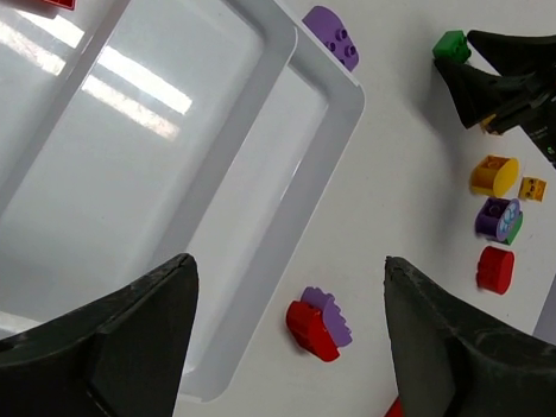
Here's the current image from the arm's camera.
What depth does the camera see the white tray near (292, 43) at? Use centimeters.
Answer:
The distance from the camera to the white tray near (292, 43) is 33 cm.
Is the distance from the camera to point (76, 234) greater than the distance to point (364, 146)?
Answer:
no
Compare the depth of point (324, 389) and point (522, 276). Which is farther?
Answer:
Of the two, point (324, 389) and point (522, 276), the farther is point (522, 276).
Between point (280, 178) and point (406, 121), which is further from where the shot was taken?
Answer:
Between point (406, 121) and point (280, 178), the more distant from the lens is point (406, 121).
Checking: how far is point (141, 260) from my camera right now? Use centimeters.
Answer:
The depth of point (141, 260) is 33 cm.
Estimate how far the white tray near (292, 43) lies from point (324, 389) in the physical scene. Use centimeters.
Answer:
A straight line from point (324, 389) to the white tray near (292, 43) would be 35 cm long.
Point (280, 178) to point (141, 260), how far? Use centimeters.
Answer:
Taking depth into account, point (280, 178) and point (141, 260) are 13 cm apart.
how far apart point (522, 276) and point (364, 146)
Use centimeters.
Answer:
distance from point (522, 276) to point (364, 146) is roughly 46 cm
